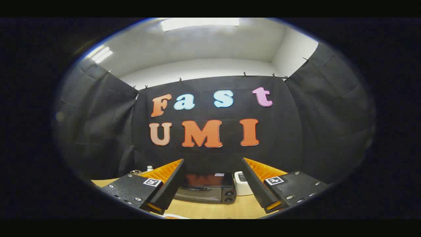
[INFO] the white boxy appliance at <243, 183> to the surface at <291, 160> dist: 26.8 inches
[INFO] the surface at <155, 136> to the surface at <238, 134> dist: 33.7 inches
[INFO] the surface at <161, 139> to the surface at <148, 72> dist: 82.1 inches
